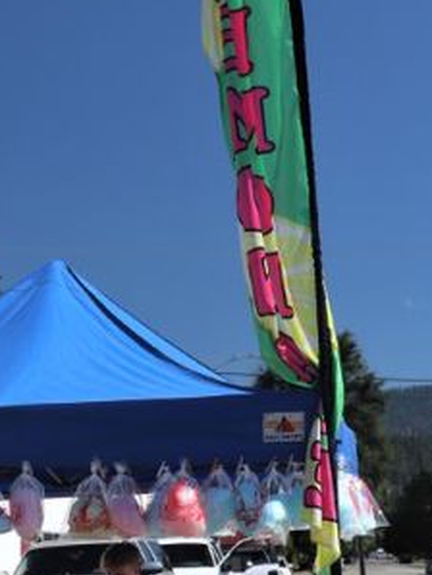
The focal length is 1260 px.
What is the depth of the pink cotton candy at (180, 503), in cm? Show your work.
Edge pixels: (183, 476), (183, 536)
Physical size: about 32.1 cm
Apparent size = 536 - 476 = 60 px
Distance = focal length * physical size / apparent size = 1260 * 32.1 / 60 = 674.1 cm
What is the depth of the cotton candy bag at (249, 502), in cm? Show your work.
Edge pixels: (243, 462), (247, 534)
Physical size: about 38.1 cm
Apparent size = sqrt((247 - 243)^2 + (534 - 462)^2) = 72 px
Distance = focal length * physical size / apparent size = 1260 * 38.1 / 72 = 666.8 cm
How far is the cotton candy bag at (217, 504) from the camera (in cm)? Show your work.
Edge pixels: (214, 466), (224, 535)
Physical size: about 37.0 cm
Apparent size = sqrt((224 - 214)^2 + (535 - 466)^2) = 70 px
Distance = focal length * physical size / apparent size = 1260 * 37.0 / 70 = 666.0 cm
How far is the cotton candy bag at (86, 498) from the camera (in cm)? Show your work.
Edge pixels: (94, 460), (100, 535)
Physical size: about 40.8 cm
Apparent size = sqrt((100 - 94)^2 + (535 - 460)^2) = 75 px
Distance = focal length * physical size / apparent size = 1260 * 40.8 / 75 = 685.4 cm
